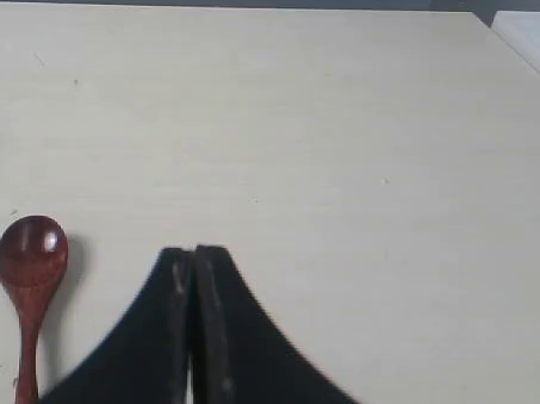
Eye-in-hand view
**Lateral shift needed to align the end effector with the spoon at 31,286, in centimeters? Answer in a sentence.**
With respect to the gripper tips, the lateral displacement of the spoon at 31,286 is 8.7 centimeters to the left.

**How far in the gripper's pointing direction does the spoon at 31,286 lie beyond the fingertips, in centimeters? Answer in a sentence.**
The fingertips would come level with the spoon at 31,286 after a forward move of 16.9 centimeters.

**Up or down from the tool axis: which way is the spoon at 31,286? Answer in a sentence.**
In the gripper's frame, pointing straight at the spoon at 31,286 requires the gripper to move down.

